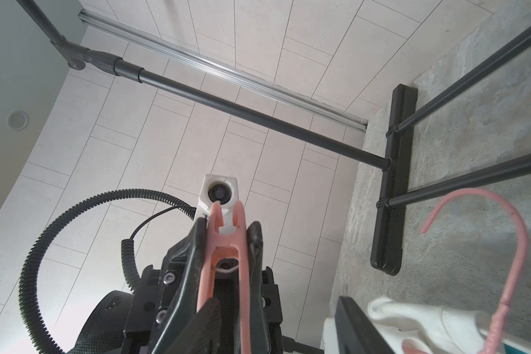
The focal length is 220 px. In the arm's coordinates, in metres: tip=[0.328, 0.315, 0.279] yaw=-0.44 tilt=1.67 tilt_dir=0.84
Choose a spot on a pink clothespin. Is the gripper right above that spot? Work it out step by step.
Pink clothespin: at (225, 243)
Going straight down, the gripper lands: right of the image
Offset right in the image ~ 0.006 m, after correcting for the viewing angle (in raw pixels, the point is left of the landing spot)
Offset up in the image ~ 0.023 m
Image right, in the arm's axes = (cos(yaw), sin(yaw)) = (cos(-0.44), sin(-0.44)) = (0.905, -0.426)
Image up, in the arm's axes = (-sin(yaw), cos(yaw)) = (0.426, 0.905)
Move = offset right * image right + offset up * image up = 0.006 * (0.905, -0.426) + 0.023 * (0.426, 0.905) = (0.015, 0.018) m
Goal = tip + move = (0.328, 0.315) + (0.015, 0.018) = (0.343, 0.333) m
Distance to move = sqrt(0.015**2 + 0.018**2) = 0.023 m
Lined up (within 0.02 m)? 0.023 >= 0.02, so no
